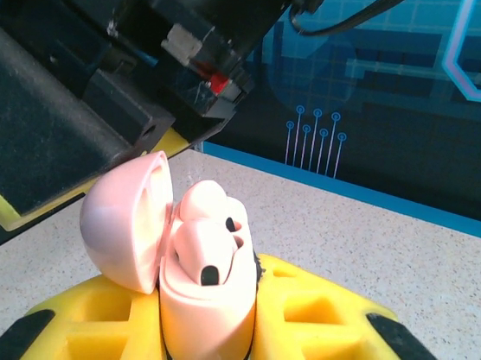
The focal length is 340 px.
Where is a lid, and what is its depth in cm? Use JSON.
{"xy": [128, 206], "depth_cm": 6.3}
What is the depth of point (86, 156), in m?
0.082
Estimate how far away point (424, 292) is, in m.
0.443
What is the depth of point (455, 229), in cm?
56.0
